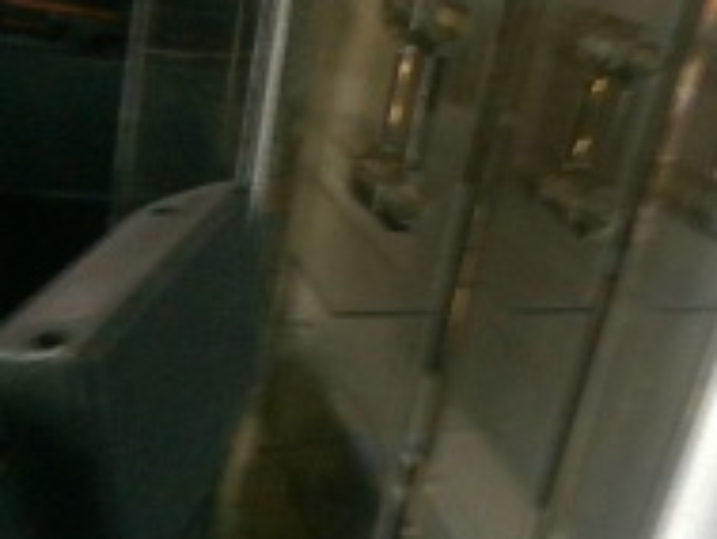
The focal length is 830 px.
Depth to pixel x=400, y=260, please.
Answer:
13.1 cm
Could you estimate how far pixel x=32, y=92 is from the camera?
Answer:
95.4 cm
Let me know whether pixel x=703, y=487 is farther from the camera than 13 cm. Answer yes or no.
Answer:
Yes
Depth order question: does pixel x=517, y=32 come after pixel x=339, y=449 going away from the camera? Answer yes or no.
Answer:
No
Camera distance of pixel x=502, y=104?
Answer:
12.4 cm
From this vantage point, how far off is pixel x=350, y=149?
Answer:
11.9 cm
